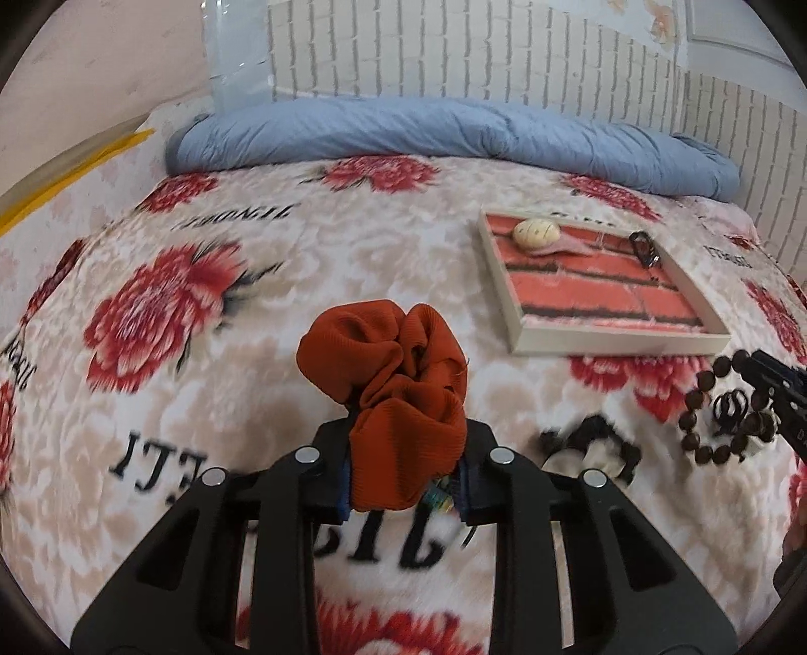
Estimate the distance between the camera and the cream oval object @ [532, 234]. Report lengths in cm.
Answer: 35.3
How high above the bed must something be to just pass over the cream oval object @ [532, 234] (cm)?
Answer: 4.1
